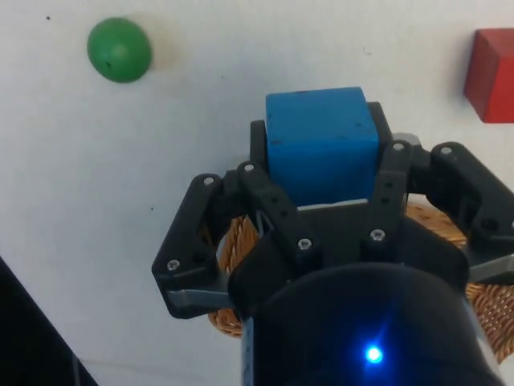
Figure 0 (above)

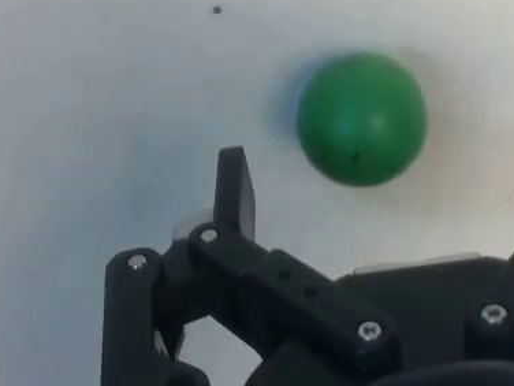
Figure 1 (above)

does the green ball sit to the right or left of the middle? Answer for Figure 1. right
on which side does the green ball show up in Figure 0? left
